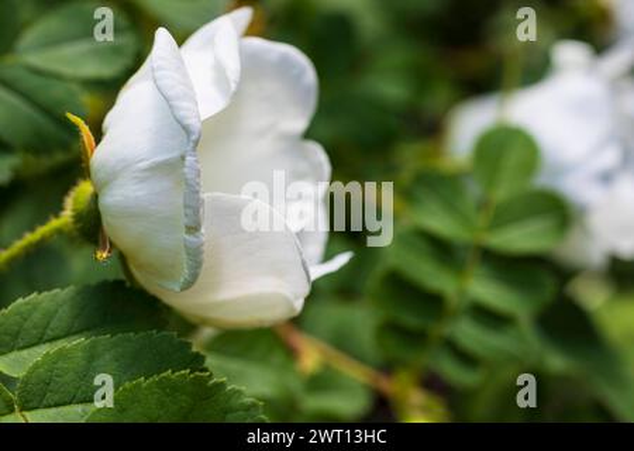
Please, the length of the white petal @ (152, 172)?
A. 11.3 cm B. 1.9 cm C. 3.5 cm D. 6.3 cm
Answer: C
